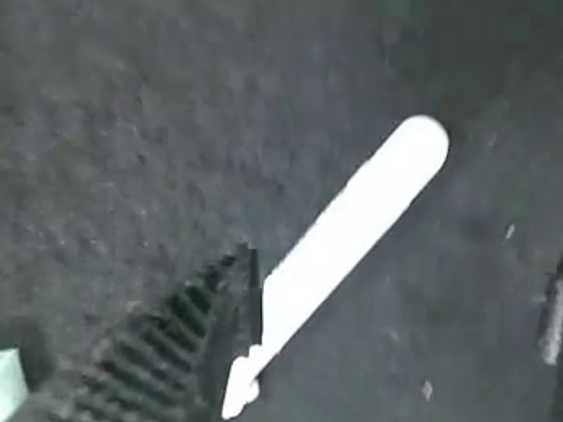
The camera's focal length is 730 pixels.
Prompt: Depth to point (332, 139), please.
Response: 17.3 cm

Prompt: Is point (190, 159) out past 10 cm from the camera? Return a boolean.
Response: true

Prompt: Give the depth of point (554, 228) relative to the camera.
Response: 17.6 cm

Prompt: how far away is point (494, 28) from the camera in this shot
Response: 16.0 cm

